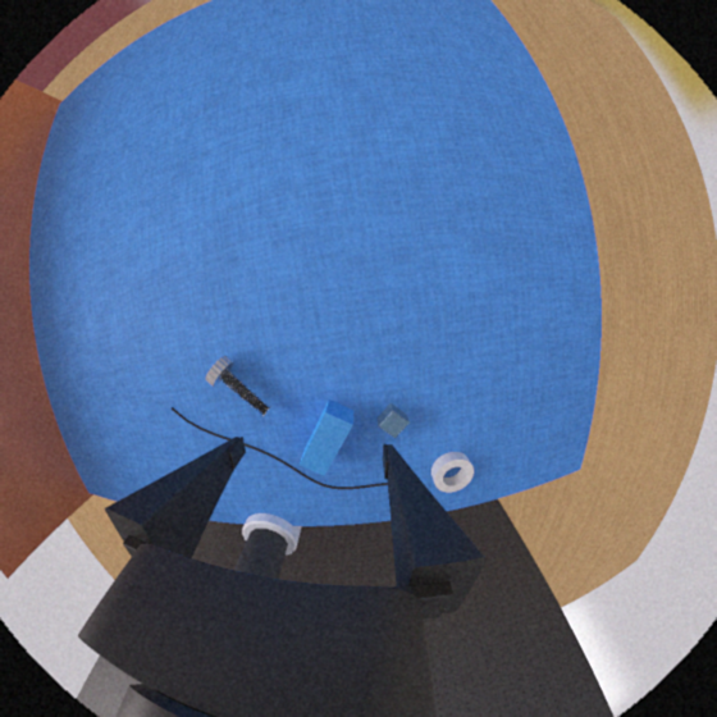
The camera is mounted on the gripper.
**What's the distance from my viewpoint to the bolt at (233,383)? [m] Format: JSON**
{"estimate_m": 0.289}

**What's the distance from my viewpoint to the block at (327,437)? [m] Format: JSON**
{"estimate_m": 0.286}

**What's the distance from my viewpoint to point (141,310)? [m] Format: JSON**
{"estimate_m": 0.293}

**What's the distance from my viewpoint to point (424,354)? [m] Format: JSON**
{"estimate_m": 0.304}

